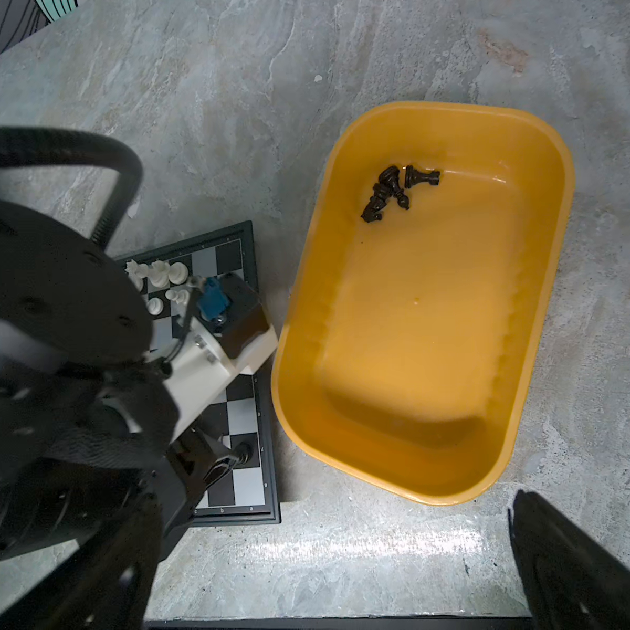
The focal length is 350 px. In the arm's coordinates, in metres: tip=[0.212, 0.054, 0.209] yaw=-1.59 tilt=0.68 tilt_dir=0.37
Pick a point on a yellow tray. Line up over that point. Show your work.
Yellow tray: at (420, 300)
Going straight down, the gripper lands at: (405, 416)
Gap right in the picture ≈ 0.015 m
Gap up in the picture ≈ 0.088 m
Picture right, in the arm's axes = (cos(yaw), sin(yaw)) = (cos(-1.59), sin(-1.59)) = (-0.019, -1.000)
Picture up, in the arm's axes = (-sin(yaw), cos(yaw)) = (1.000, -0.019)
Move = gap right × picture right + gap up × picture up = 0.015 × (-0.019, -1.000) + 0.088 × (1.000, -0.019) = (0.088, -0.017) m
Goal = tip + move = (0.212, 0.054) + (0.088, -0.017) = (0.300, 0.037) m
Length of the move = √(0.088² + (-0.017)²) = 0.090 m
Lined up to begin with (within 0.02 m)? 0.090 ≥ 0.02, so no
